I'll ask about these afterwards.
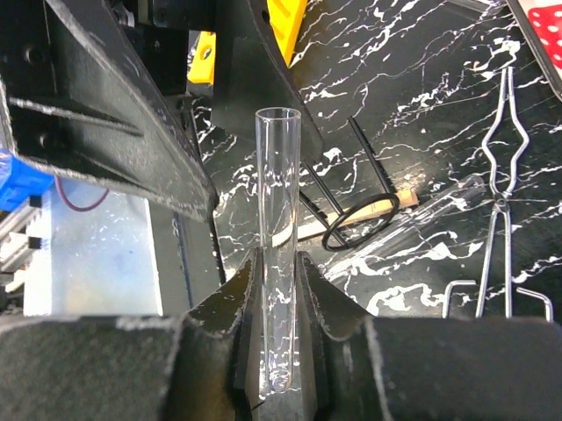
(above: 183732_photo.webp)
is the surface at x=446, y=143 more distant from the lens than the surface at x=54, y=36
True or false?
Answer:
True.
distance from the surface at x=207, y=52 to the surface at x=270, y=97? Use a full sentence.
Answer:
distance from the surface at x=207, y=52 to the surface at x=270, y=97 is roughly 29.2 centimeters
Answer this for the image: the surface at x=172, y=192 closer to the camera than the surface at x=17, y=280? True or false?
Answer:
True.
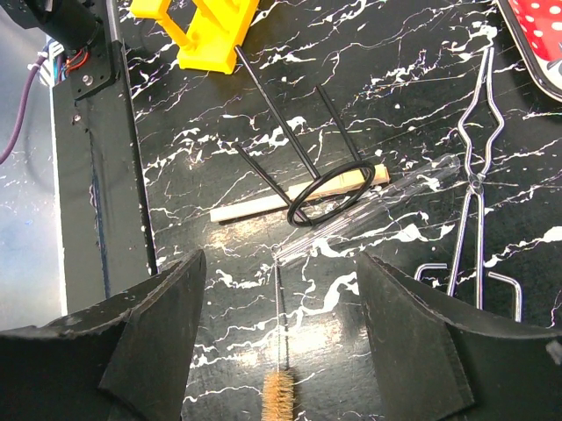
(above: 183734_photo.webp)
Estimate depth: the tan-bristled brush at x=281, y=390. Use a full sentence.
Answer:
In camera coordinates, the tan-bristled brush at x=281, y=390 has a depth of 28.2 centimeters.
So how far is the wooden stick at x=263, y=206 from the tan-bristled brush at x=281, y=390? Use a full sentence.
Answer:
The actual distance between the wooden stick at x=263, y=206 and the tan-bristled brush at x=281, y=390 is close to 16.3 centimeters.
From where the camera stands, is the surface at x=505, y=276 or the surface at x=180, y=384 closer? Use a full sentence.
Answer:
Looking at the surface at x=505, y=276 and the surface at x=180, y=384, what sits nearer the lens is the surface at x=180, y=384.
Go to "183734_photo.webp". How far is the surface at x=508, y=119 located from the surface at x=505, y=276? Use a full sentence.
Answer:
The distance of the surface at x=508, y=119 from the surface at x=505, y=276 is about 13.2 centimeters.
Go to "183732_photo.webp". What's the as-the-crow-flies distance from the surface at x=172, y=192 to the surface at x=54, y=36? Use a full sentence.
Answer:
Measured in 3D, the distance from the surface at x=172, y=192 to the surface at x=54, y=36 is 6.7 centimeters.
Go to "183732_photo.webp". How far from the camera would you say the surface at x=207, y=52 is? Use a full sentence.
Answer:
The scene depth at the surface at x=207, y=52 is 42.2 centimeters.
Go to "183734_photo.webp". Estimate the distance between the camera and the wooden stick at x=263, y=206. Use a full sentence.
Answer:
The camera sees the wooden stick at x=263, y=206 at a depth of 33.4 centimeters.
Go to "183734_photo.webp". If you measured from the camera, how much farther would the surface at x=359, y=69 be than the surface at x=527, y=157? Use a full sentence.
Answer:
The extra depth of the surface at x=359, y=69 over the surface at x=527, y=157 is 6.9 centimeters.
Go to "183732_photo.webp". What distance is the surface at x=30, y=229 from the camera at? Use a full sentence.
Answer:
The distance between the camera and the surface at x=30, y=229 comes out to 81.9 centimeters.
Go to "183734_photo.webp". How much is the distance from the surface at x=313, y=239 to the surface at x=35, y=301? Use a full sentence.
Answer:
distance from the surface at x=313, y=239 to the surface at x=35, y=301 is roughly 35.4 centimeters
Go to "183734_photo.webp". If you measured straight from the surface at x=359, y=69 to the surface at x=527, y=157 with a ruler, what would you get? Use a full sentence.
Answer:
distance from the surface at x=359, y=69 to the surface at x=527, y=157 is roughly 17.2 centimeters
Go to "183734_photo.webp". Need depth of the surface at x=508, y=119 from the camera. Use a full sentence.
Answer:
The surface at x=508, y=119 is at a depth of 28.7 centimeters.
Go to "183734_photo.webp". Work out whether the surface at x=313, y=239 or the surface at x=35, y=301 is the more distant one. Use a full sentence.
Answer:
Of the two, the surface at x=313, y=239 and the surface at x=35, y=301, the farther is the surface at x=35, y=301.
